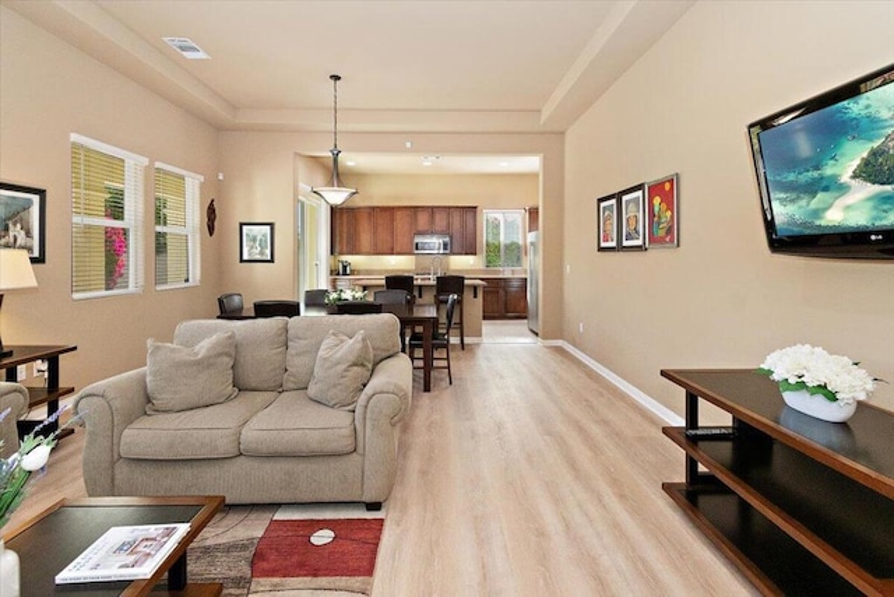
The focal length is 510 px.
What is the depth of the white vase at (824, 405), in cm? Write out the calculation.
Opposite edges: (781, 395), (855, 410)
Physical size ≈ 27.6 cm
Size in pixels = √((855 - 781)² + (410 - 395)²) = 76 px
Depth = focal length · physical size / size in pixels = 510 · 27.6 / 76 = 185.2 cm
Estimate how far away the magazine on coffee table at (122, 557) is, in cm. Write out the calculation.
Opposite edges: (54, 581), (190, 524)
Physical size ≈ 42.4 cm
Size in pixels = √((190 - 54)² + (581 - 524)²) = 147 px
Depth = focal length · physical size / size in pixels = 510 · 42.4 / 147 = 147.1 cm
